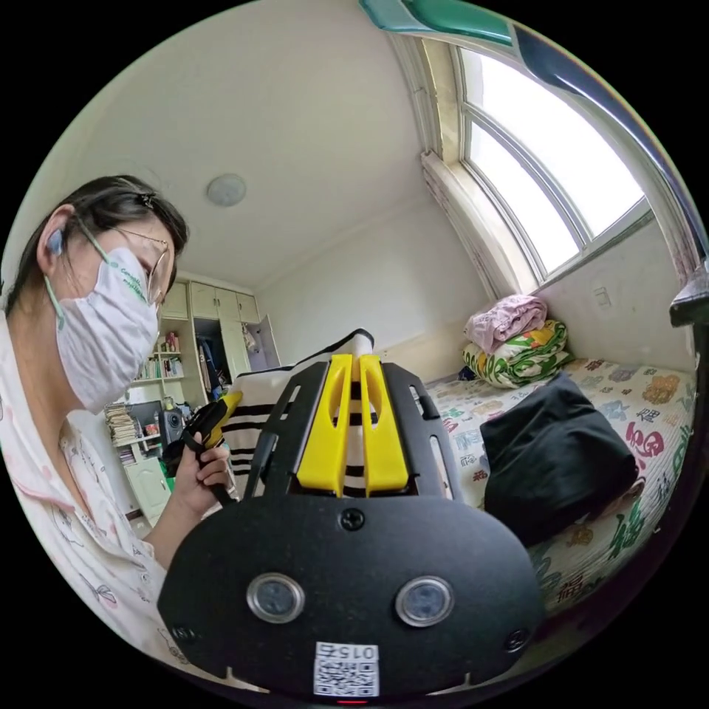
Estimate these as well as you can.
Which is nearer in depth, the spot at pixel [293, 308] or the spot at pixel [492, 394]? Tell me briefly. -> The nearer one is the spot at pixel [492, 394].
Checking: how far is the spot at pixel [425, 368] from my camera right now? Tell me briefly. -> It's about 368 cm away.
How far does the camera sit from the spot at pixel [440, 291]? Tell me briefly. -> 351 cm.
Taking the spot at pixel [397, 507] as the closer one, how much farther is the spot at pixel [405, 246]? Tell me briefly. -> About 361 cm further away.
The spot at pixel [415, 196] closer than 600 cm to the lens? -> yes
